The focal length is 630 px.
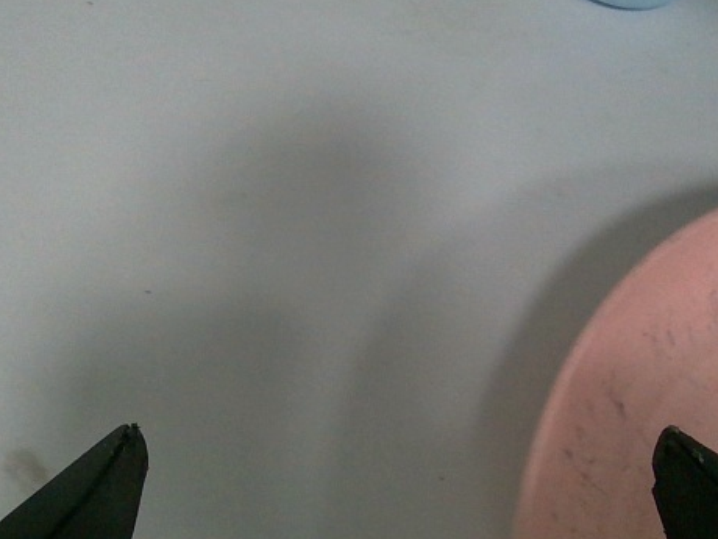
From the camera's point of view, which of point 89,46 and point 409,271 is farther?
point 89,46

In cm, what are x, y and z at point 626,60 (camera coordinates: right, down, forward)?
(9.7, -7.6, 23.3)

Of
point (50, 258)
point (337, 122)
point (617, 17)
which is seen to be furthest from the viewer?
point (617, 17)

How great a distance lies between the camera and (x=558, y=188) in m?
0.206

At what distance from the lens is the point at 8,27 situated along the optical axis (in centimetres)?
21.8

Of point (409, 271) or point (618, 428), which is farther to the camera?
point (409, 271)

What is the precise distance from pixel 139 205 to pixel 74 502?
13.0 cm

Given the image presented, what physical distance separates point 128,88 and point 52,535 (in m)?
0.173

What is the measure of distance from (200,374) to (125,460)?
8.2 centimetres

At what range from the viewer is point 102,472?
82 millimetres

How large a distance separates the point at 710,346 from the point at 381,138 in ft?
0.381

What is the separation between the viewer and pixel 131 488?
93 millimetres

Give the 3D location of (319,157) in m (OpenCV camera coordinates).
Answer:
(-0.013, -0.036, 0.204)

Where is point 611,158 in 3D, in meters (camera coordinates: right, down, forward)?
(0.084, -0.037, 0.213)

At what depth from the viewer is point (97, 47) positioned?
0.711 ft

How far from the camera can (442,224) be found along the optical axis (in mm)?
197

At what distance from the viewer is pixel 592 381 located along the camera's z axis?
0.515 ft

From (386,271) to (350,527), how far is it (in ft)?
0.241

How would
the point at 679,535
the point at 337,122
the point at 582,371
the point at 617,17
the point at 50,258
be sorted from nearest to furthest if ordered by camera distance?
the point at 679,535
the point at 582,371
the point at 50,258
the point at 337,122
the point at 617,17

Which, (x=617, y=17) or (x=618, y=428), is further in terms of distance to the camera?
(x=617, y=17)

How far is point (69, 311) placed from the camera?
0.176 m

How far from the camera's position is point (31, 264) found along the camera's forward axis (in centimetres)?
18.1

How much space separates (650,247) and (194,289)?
14.1 cm
